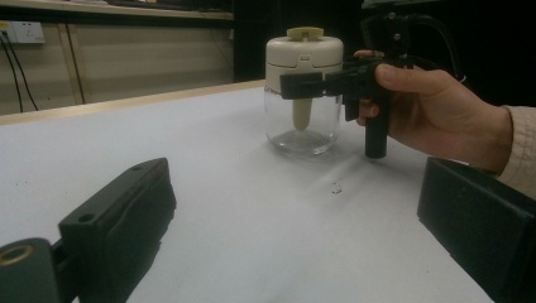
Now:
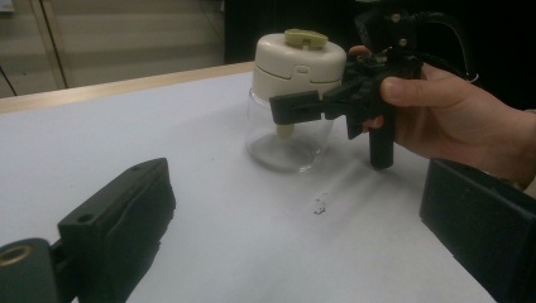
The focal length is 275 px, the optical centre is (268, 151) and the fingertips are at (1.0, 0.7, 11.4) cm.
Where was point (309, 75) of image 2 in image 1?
[311, 62]
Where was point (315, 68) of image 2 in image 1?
[316, 55]
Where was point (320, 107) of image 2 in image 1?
[321, 85]
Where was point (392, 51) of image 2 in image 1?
[388, 46]
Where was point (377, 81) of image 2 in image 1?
[372, 65]
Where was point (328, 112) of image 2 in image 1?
[328, 89]
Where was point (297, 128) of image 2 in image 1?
[312, 120]
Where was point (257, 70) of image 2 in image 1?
[268, 66]
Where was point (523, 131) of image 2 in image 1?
[497, 121]
